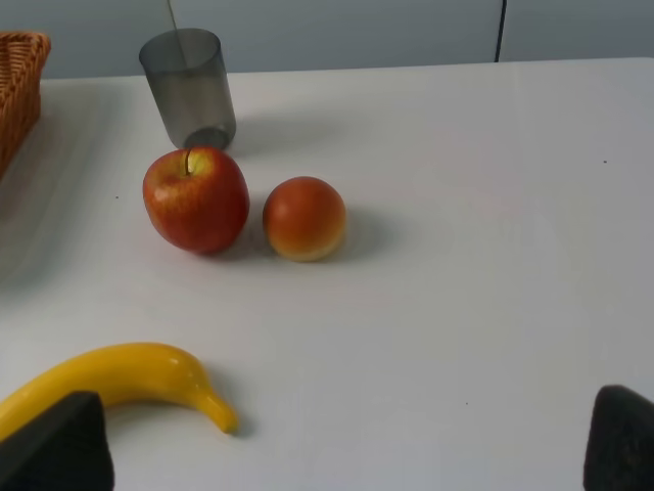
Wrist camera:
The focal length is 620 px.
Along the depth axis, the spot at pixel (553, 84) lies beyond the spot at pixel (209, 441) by 22.0 cm.
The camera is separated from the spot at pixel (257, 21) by 73.0 cm.
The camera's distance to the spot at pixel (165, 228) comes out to 46.5 cm.
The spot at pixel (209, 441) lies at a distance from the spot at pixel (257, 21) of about 51.1 cm.
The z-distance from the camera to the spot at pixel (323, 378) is 41.6 cm.
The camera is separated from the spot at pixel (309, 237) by 46.0 cm.
